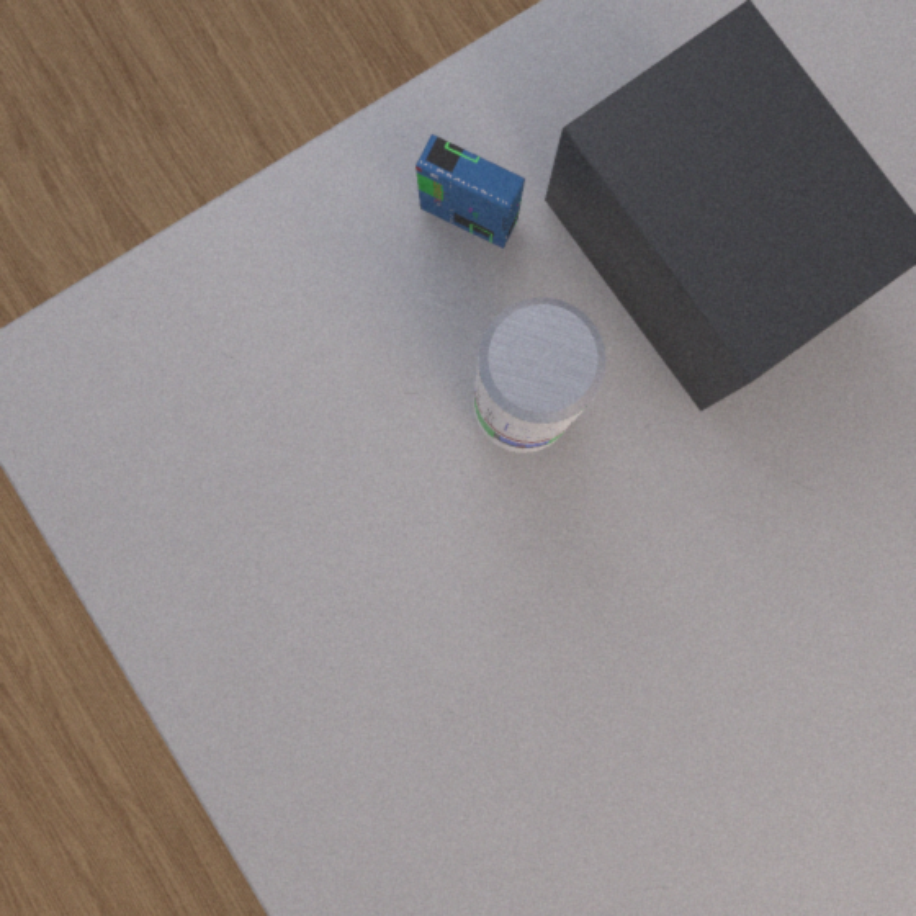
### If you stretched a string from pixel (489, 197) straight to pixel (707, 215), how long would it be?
10.4 centimetres

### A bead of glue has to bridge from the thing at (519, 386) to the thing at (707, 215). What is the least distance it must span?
4.9 centimetres

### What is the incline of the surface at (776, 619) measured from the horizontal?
0°

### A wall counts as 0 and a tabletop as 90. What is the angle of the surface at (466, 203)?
0°

